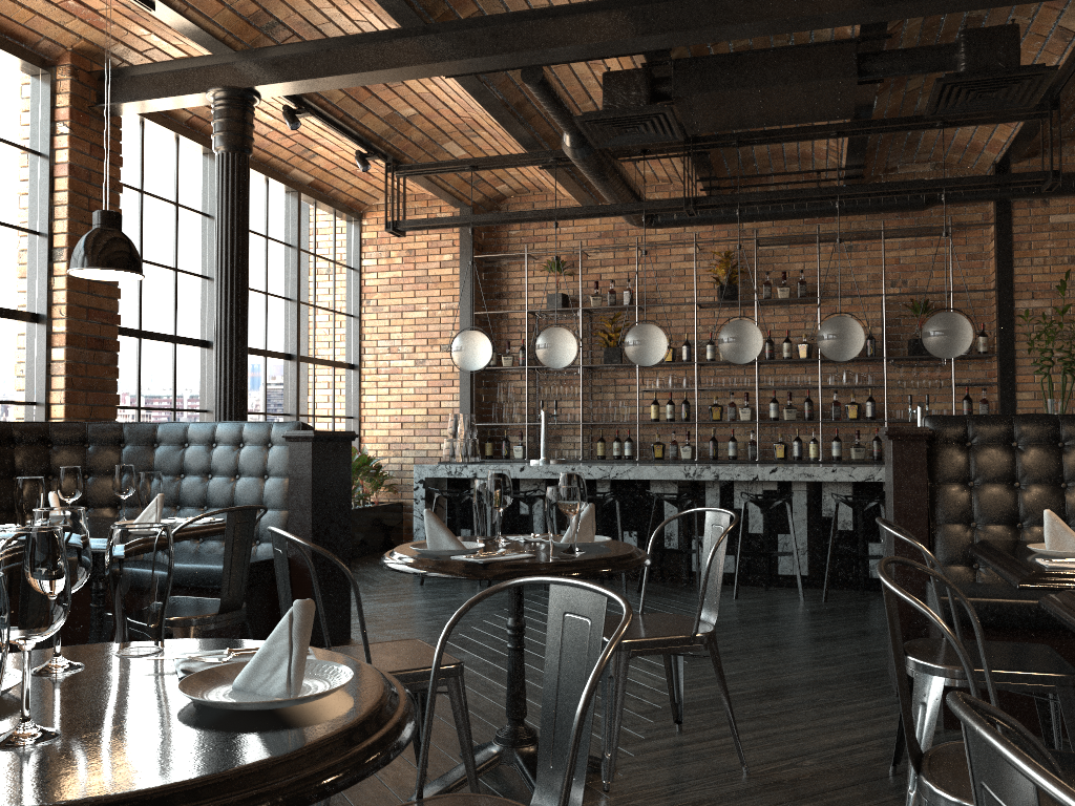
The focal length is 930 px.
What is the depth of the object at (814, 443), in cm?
868.5
